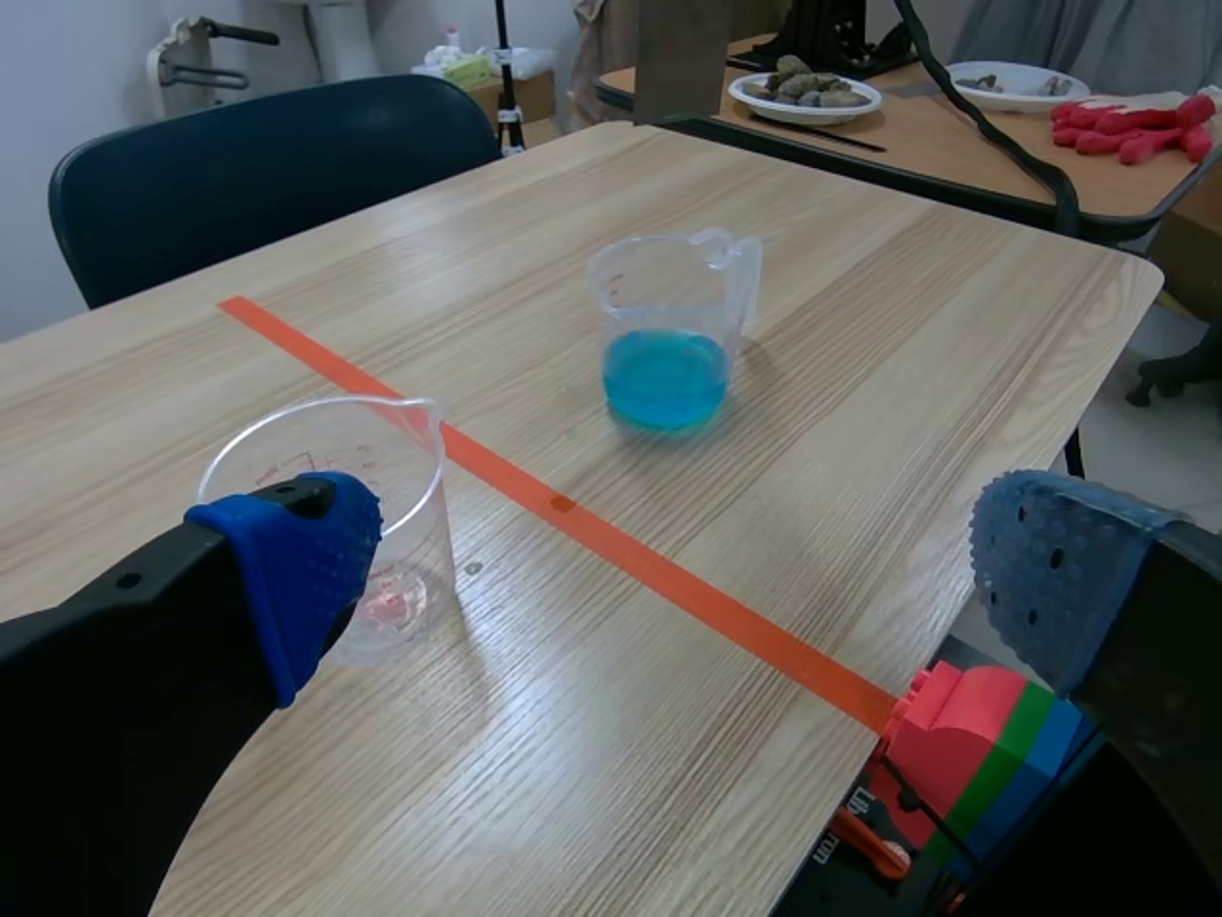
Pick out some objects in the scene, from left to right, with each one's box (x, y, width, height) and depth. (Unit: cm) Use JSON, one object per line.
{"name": "dark blue chair", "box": [50, 75, 450, 233], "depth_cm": 61.6}
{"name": "measuring cup", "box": [199, 395, 255, 270], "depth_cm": 32.8}
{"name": "orange tape strip", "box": [220, 296, 675, 438], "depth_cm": 33.9}
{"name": "cardboard box", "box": [466, 71, 90, 53], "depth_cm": 233.1}
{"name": "cardboard box", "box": [523, 120, 38, 29], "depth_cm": 231.3}
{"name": "measuring cup", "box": [588, 227, 174, 203], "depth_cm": 39.1}
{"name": "white plate", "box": [727, 75, 155, 51], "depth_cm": 83.2}
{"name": "white plate", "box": [947, 61, 143, 52], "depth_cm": 95.4}

